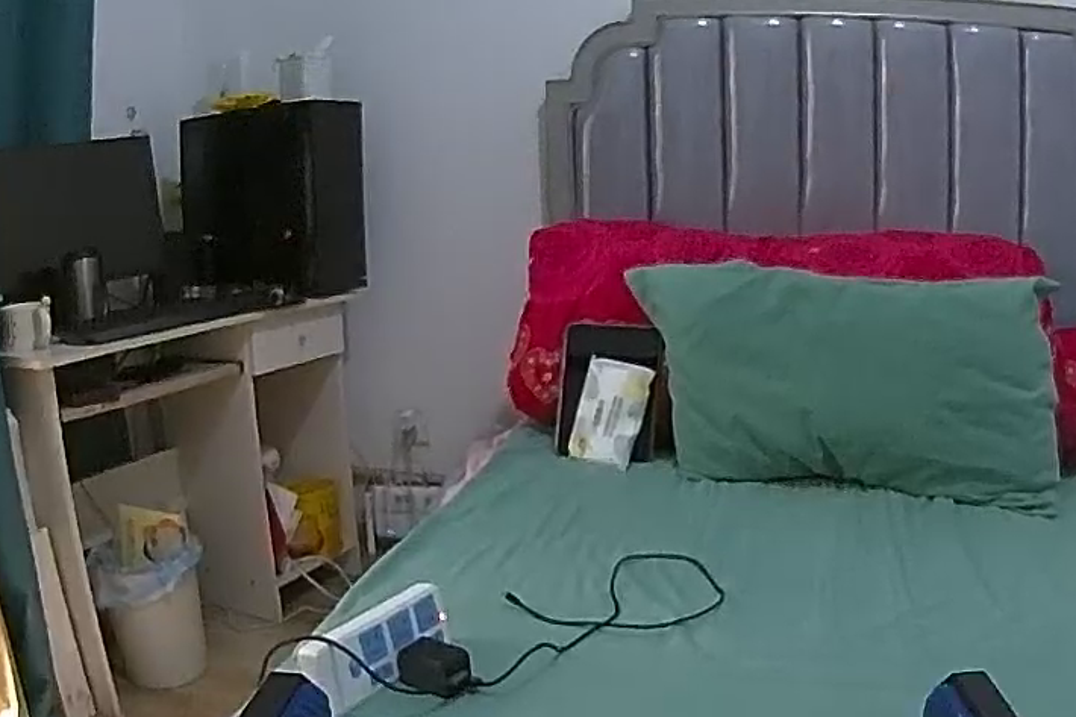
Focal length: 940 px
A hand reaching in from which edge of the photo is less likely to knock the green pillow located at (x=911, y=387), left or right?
left
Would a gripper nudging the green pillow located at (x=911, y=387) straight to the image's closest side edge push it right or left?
right
